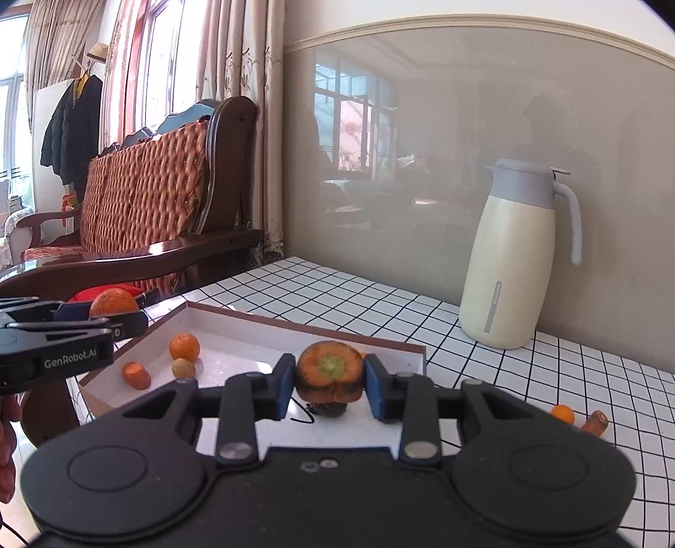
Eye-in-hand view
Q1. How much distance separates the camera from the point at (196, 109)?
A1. 744 mm

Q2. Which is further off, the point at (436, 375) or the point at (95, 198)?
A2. The point at (95, 198)

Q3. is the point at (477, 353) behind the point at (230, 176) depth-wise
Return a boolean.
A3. False

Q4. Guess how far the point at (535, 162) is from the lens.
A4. 418 mm

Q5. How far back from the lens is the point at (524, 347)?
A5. 423 mm

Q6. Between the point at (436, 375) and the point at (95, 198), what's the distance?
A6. 1784 mm

